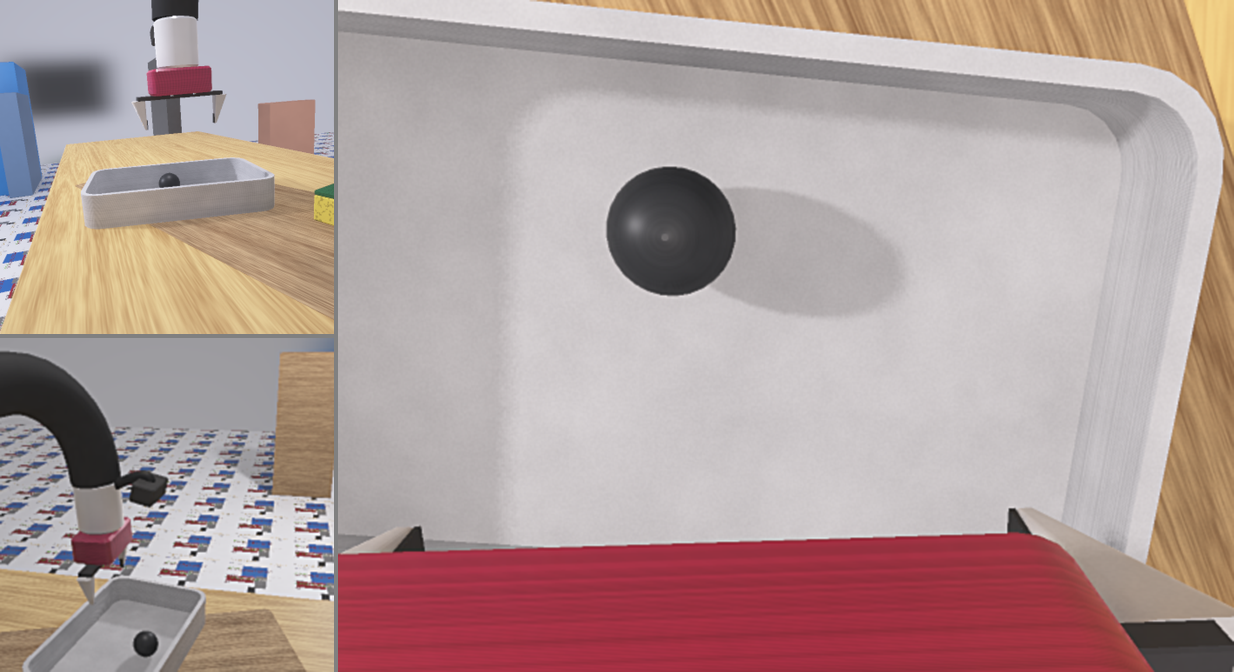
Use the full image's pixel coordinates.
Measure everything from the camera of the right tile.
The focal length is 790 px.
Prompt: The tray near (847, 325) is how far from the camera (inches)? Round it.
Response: 10

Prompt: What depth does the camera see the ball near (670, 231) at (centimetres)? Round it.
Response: 21

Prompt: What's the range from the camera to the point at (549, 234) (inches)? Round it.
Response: 10

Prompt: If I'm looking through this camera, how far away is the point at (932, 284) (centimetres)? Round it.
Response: 26

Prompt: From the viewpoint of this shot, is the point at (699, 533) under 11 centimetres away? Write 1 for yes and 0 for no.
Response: 0

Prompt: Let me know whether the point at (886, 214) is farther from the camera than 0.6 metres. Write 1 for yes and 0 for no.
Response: 0

